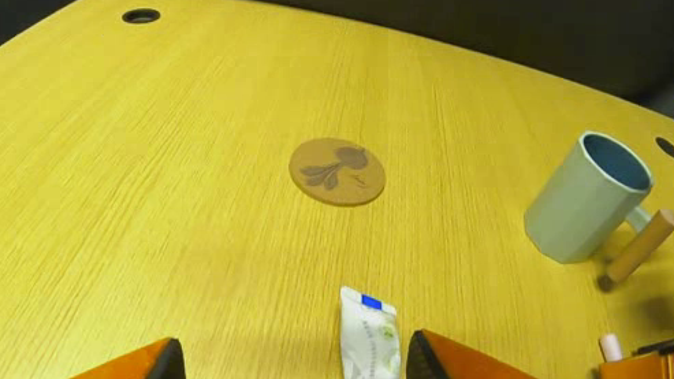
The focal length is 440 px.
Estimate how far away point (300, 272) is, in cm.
28.5
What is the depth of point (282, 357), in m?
0.23
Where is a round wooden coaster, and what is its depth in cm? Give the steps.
Location: (334, 166)
Edges: (290, 171), (384, 171)
Apparent size = 384 − 290 = 94 px
Actual size ≈ 8.3 cm
Distance from the camera = focal length × actual size ÷ apparent size = 440 × 8.3 ÷ 94 = 38.9 cm
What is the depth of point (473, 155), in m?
0.42
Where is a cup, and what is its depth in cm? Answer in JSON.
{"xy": [602, 184], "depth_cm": 25.4}
